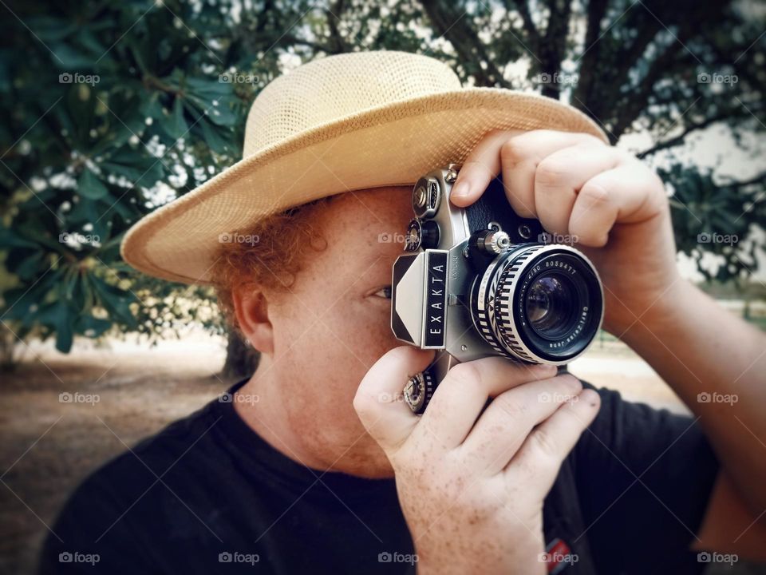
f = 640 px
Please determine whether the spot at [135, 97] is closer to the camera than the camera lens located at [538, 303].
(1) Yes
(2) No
(2) No
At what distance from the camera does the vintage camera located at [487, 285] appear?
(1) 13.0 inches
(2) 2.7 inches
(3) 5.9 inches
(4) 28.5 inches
(1) 13.0 inches
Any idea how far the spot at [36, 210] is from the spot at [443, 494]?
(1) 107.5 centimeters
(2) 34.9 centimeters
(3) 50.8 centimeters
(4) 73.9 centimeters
(2) 34.9 centimeters
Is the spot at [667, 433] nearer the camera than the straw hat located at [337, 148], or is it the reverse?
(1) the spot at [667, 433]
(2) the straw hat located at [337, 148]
(2) the straw hat located at [337, 148]
